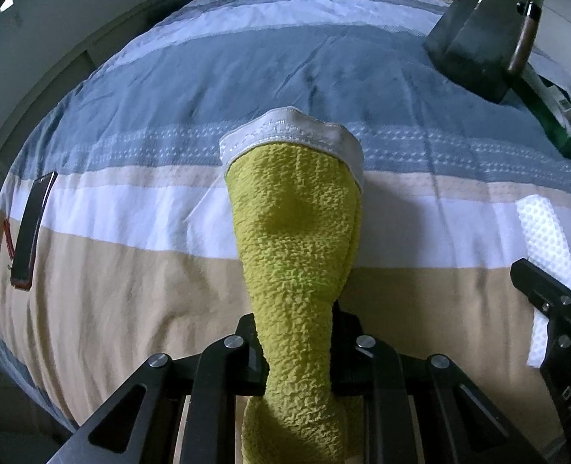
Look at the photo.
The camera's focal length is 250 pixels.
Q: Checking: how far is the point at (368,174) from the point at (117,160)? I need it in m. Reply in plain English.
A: In the real scene, the point at (368,174) and the point at (117,160) are separated by 0.24 metres, point to point.
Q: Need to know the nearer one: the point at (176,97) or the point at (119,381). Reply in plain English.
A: Of the point at (176,97) and the point at (119,381), the camera is closer to the point at (119,381).
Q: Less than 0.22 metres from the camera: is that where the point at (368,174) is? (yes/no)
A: yes
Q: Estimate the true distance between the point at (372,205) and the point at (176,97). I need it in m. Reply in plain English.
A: Between the point at (372,205) and the point at (176,97), the distance is 0.25 metres.
